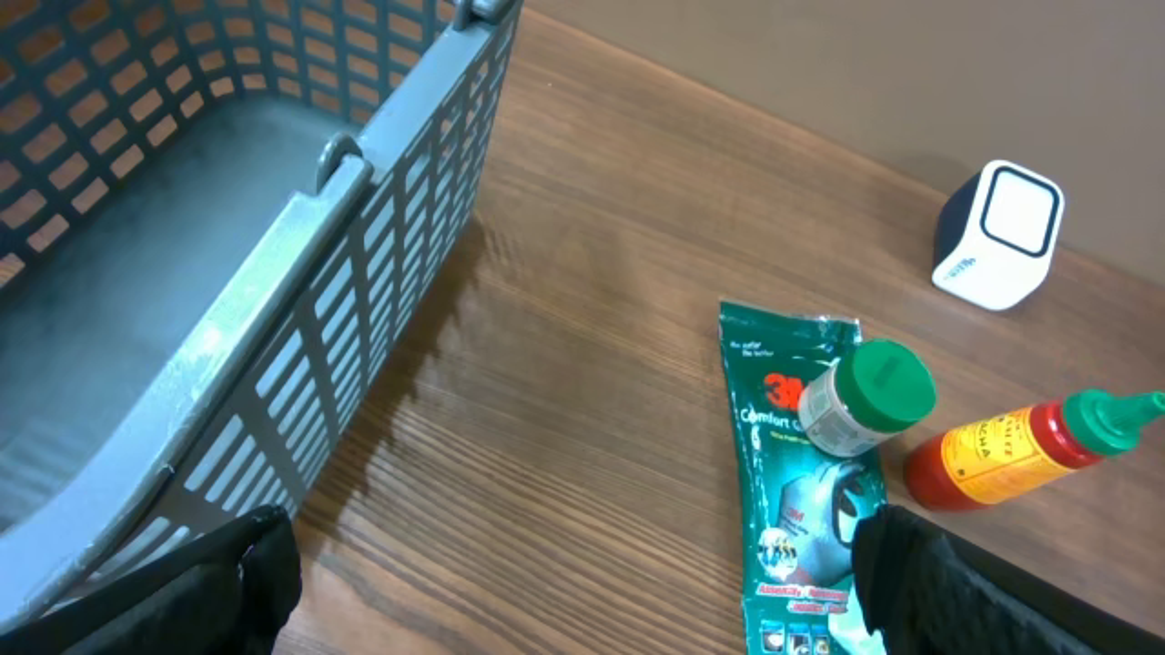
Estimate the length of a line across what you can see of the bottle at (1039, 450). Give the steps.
Real size: about 5.0 cm
Opposite edges: (1025, 408), (1049, 480)
Apparent size = sqrt((1049 - 1025)^2 + (480 - 408)^2) = 76 px
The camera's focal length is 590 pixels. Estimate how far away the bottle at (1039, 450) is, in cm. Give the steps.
Distance = focal length * real size / apparent size = 590 * 5.0 / 76 = 38.8 cm
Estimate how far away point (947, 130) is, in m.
0.638
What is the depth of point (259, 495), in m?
0.268
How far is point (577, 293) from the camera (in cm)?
51.1
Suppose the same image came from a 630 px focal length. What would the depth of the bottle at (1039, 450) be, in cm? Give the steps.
Distance = focal length * real size / apparent size = 630 * 5.0 / 76 = 41.4 cm
